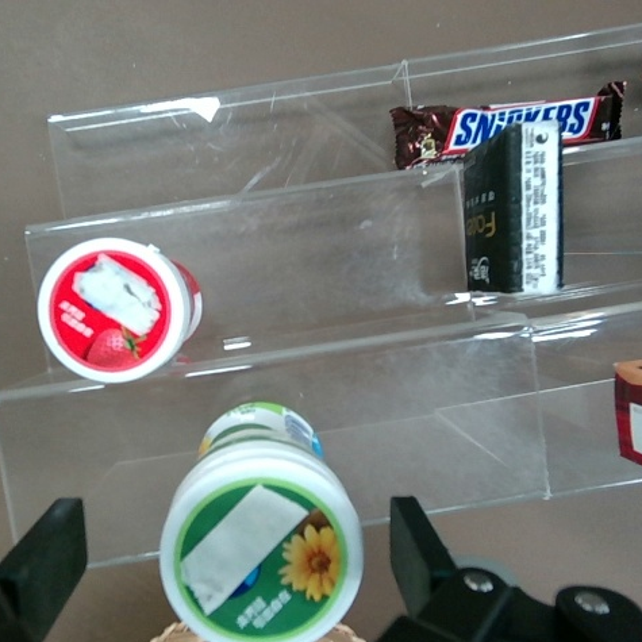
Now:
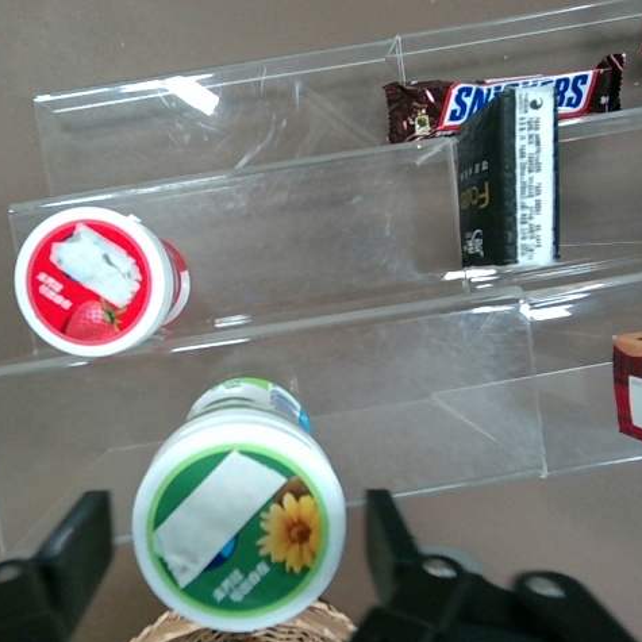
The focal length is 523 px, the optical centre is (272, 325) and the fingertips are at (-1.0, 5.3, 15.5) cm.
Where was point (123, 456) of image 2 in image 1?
[138, 476]
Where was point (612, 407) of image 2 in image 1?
[614, 431]
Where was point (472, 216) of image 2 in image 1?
[478, 244]
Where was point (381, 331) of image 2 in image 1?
[391, 357]
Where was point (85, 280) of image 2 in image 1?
[107, 309]
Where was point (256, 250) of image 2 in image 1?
[266, 272]
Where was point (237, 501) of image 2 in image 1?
[260, 533]
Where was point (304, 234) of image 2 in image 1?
[314, 257]
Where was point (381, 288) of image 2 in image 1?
[389, 310]
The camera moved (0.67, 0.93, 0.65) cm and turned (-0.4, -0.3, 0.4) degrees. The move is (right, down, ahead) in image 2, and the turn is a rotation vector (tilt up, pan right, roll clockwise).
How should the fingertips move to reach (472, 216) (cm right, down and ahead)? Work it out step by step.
Same point in image 1: (478, 244)
Lens distortion: small
With the camera's turn undone = (478, 244) rotated by (0.4, 0.3, -0.4) degrees = (481, 239)
Disparity in y = 239 - 216 = 23 px
Pixels from centre = 239 - 325 = -86 px
Depth = (focal length * move down - pixels from centre * move ahead) / disparity = (523 * 0.93 - (-86) * 0.65) / 23 = (486.39 - (-55.9)) / 23 = 542.29 / 23 = 23.6 cm
Right of the camera = (x - centre x) * depth / focal length = (472 - 272) * 23.6 / 523 = 9.0 cm
Down from the camera = (y - centre y) * depth / focal length = (216 - 325) * 23.6 / 523 = -4.9 cm
Offset = (right, down, depth) - fingertips = (9.0, -4.9, 23.6) - (-1.0, 5.3, 15.5) = (10.0, -10.2, 8.1) cm
Between the fingers? no
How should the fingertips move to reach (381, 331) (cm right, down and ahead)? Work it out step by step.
Same point in image 1: (391, 357)
Lens distortion: small
With the camera's turn undone = (391, 357) rotated by (0.4, 0.3, -0.4) degrees = (394, 353)
Disparity in y = 353 - 331 = 22 px
Pixels from centre = 353 - 325 = 28 px
Depth = (focal length * move down - pixels from centre * move ahead) / disparity = (523 * 0.93 - 28 * 0.65) / 22 = (486.39 - 18.2) / 22 = 468.19 / 22 = 21.3 cm
Right of the camera = (x - centre x) * depth / focal length = (381 - 272) * 21.3 / 523 = 4.4 cm
Down from the camera = (y - centre y) * depth / focal length = (331 - 325) * 21.3 / 523 = 0.2 cm
Offset = (right, down, depth) - fingertips = (4.4, 0.2, 21.3) - (-1.0, 5.3, 15.5) = (5.4, -5.1, 5.8) cm
Between the fingers? no
